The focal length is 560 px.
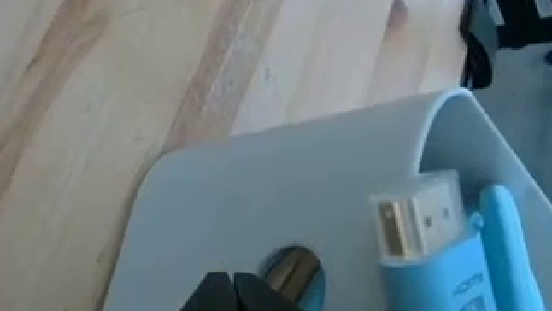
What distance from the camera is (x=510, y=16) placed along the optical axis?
610 millimetres

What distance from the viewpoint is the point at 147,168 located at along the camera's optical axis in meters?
0.158

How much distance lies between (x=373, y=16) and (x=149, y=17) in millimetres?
139

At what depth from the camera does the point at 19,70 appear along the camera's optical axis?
126 millimetres

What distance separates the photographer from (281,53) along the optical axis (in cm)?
21.3

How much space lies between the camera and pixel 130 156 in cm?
15.3

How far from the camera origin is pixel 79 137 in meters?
0.139

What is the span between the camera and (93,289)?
14.1 centimetres

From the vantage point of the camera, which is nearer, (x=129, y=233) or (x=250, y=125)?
(x=129, y=233)

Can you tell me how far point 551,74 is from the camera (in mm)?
3922

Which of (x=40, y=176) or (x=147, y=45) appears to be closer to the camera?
(x=40, y=176)

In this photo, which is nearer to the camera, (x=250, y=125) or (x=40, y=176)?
(x=40, y=176)

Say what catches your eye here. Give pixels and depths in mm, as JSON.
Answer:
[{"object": "tray floor", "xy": [190, 224], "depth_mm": 141}]

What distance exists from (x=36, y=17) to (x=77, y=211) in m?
0.050

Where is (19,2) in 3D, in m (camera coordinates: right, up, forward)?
(-0.061, 0.037, 0.127)

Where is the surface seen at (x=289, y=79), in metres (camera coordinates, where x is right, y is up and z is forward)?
(0.004, 0.029, 0.217)

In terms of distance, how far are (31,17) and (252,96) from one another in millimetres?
86

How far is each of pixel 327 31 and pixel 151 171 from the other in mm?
114
